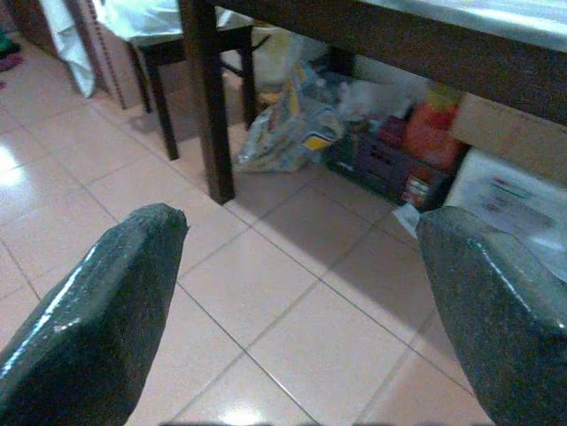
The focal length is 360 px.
I need to know which is nearer the camera, point <151, 350> or point <251, 87>. Reply in plain English. Answer: Closer: point <151, 350>
Please report how much more distance separates the camera from point <156, 41> than from point <149, 343>. Reply in plain English. Answer: Depth difference is 967 millimeters.
Depth reading at point <315, 162>? Reply in plain English. Answer: The depth is 1295 millimeters.
What depth does the camera see point <415, 354> at? Reply in plain English. Answer: About 824 millimeters.
Point <320, 254> is how far from the camera? Reply in plain English. Answer: Approximately 1014 millimeters.
What is the true 3D distance from point <315, 162> to point <151, 350>? Reply in plain English. Answer: About 1239 millimeters.
